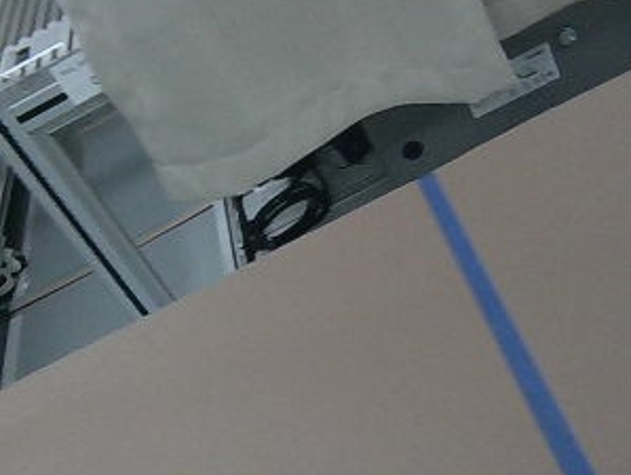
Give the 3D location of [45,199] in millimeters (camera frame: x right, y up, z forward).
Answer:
(-318, 45, 1162)

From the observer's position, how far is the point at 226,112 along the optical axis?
1.111 m

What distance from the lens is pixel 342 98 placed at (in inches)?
44.95

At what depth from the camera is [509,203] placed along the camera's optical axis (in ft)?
1.582

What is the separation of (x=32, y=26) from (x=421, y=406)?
37.87 inches

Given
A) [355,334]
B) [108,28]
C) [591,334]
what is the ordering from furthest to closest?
1. [108,28]
2. [355,334]
3. [591,334]

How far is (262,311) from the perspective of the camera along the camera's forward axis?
1.674 ft

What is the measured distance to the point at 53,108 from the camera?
1104 mm

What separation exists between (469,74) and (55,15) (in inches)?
20.31

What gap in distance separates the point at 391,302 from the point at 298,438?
0.081 meters

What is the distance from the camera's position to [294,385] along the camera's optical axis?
45.8 cm

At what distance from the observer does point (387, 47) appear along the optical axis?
1091mm

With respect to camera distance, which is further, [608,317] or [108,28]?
[108,28]

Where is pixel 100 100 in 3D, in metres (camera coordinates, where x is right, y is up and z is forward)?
(-0.242, 0.155, 1.108)

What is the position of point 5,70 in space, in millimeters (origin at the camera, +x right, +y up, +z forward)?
(-354, 191, 1126)

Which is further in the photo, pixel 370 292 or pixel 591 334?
pixel 370 292

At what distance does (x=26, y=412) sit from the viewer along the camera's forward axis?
1.764ft

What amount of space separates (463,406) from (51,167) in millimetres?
835

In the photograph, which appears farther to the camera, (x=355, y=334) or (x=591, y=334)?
(x=355, y=334)

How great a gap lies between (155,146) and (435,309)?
2.372 feet

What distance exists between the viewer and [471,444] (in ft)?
1.263

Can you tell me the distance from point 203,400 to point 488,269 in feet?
0.499

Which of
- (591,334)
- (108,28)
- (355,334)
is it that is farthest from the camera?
(108,28)
